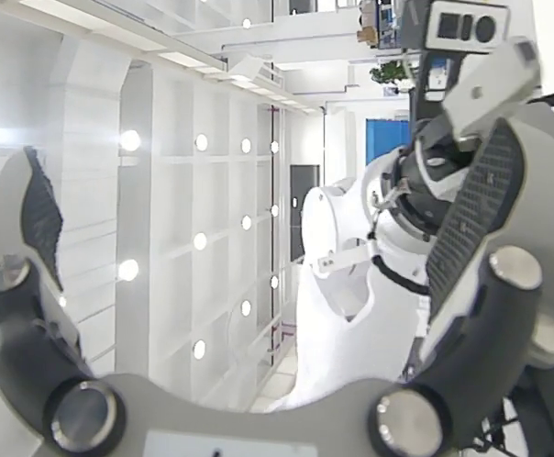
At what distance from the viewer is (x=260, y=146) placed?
6.768 meters

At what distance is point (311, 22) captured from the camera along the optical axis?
506.8 cm

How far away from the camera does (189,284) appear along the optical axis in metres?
5.305

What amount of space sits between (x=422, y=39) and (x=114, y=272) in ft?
14.055

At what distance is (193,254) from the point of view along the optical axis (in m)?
5.291

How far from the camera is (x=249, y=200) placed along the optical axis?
6531 millimetres

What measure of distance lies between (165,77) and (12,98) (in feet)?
6.003

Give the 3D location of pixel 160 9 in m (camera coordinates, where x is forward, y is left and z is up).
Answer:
(4.208, 1.202, 2.299)

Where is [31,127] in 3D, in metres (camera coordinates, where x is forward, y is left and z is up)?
(3.264, 1.955, 0.782)

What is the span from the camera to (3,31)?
2867 millimetres

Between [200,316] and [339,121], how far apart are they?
332.5 centimetres

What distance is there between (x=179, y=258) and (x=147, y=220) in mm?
807

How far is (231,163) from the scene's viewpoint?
5987mm

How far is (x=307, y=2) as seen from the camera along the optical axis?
20.244 feet

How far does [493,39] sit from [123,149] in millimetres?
4450

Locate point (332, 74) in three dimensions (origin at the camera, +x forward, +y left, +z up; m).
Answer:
(6.266, -0.871, 2.249)

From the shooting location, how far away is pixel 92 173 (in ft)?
12.356
